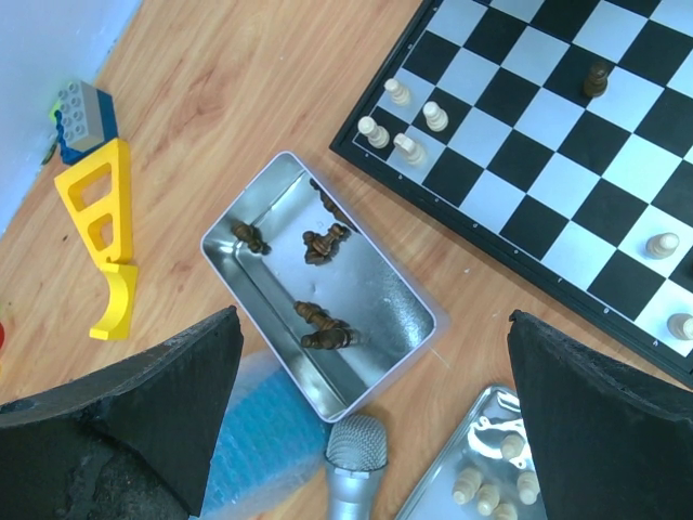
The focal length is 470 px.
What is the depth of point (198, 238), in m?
0.46
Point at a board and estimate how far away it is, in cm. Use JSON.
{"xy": [560, 173], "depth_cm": 32.9}
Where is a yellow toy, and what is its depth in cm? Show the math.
Location: (113, 325)
Edge pixels: (108, 339), (121, 264)
Apparent size = sqrt((121 - 108)^2 + (339 - 264)^2) = 76 px
Physical size: about 7.4 cm
Depth = focal length * physical size / apparent size = 470 * 7.4 / 76 = 45.8 cm
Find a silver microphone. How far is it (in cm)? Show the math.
Location: (355, 450)
Edge pixels: (326, 467), (384, 467)
Apparent size = 384 - 326 = 58 px
Physical size: about 4.3 cm
Depth = focal length * physical size / apparent size = 470 * 4.3 / 58 = 34.8 cm
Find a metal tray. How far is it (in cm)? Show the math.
Location: (358, 286)
Edge pixels: (261, 334), (369, 237)
Apparent size = sqrt((369 - 261)^2 + (334 - 237)^2) = 145 px
Physical size: about 11.8 cm
Depth = focal length * physical size / apparent size = 470 * 11.8 / 145 = 38.2 cm
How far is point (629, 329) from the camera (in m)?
0.31
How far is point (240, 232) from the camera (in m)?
0.42
